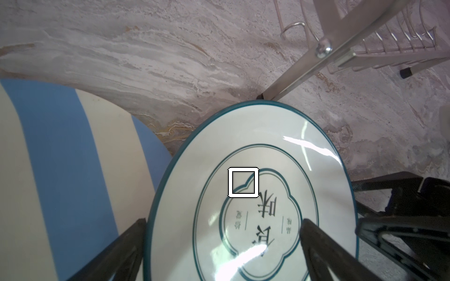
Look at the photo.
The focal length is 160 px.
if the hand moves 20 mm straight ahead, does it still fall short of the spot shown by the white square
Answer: yes
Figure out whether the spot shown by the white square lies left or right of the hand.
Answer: right
